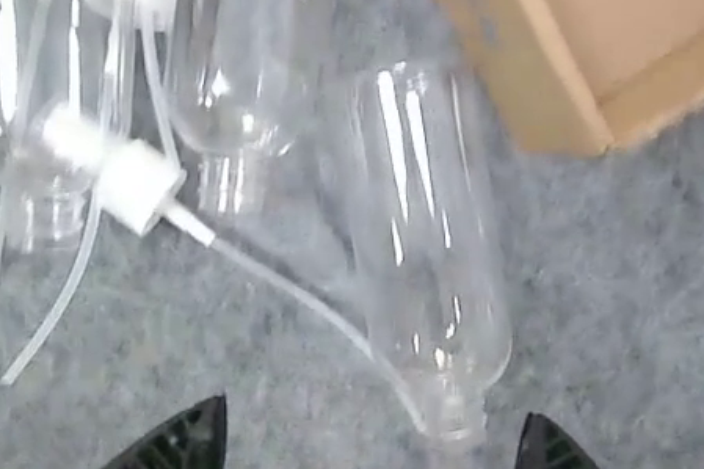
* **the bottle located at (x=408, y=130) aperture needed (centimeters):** 4.7
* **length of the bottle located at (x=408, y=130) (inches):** 4.9
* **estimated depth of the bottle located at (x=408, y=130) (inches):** 8.9
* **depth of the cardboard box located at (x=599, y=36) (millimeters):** 224
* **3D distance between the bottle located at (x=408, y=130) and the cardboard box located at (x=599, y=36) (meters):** 0.066
